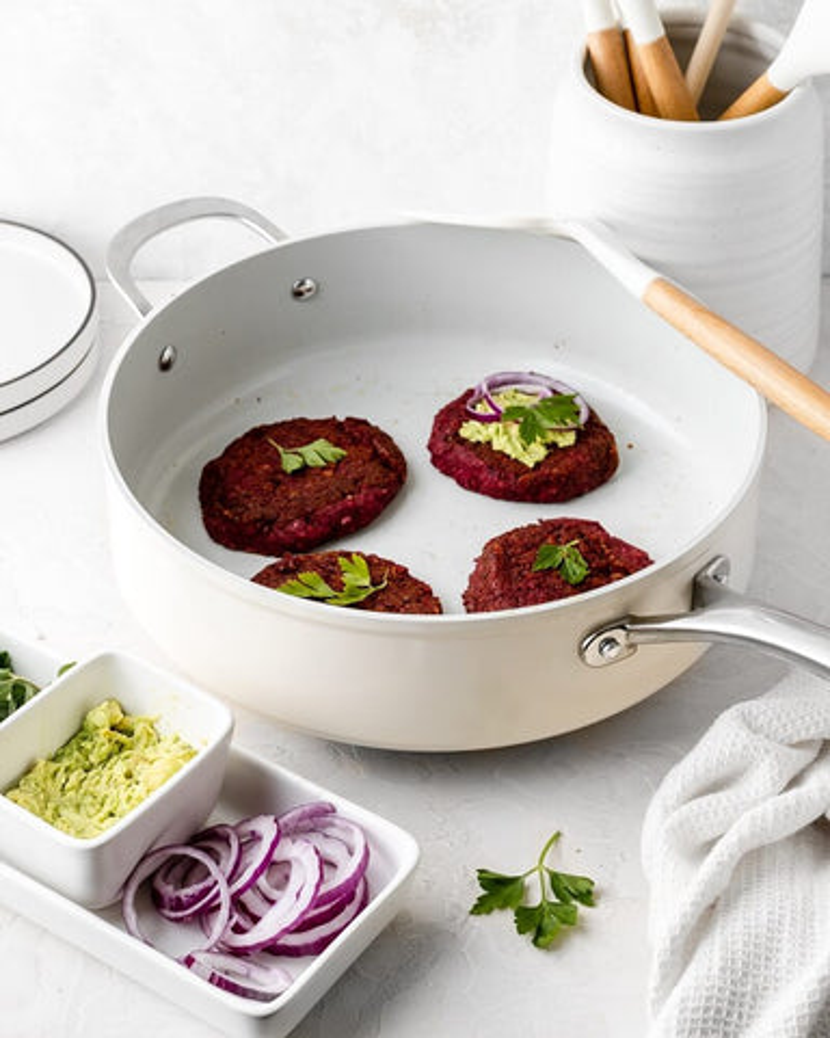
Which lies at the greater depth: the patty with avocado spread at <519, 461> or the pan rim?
The patty with avocado spread is more distant.

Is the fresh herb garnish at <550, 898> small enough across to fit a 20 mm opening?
Nope.

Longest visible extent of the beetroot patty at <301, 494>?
It comes to about 93 mm.

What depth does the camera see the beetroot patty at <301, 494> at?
The beetroot patty at <301, 494> sits about 1199 mm away.

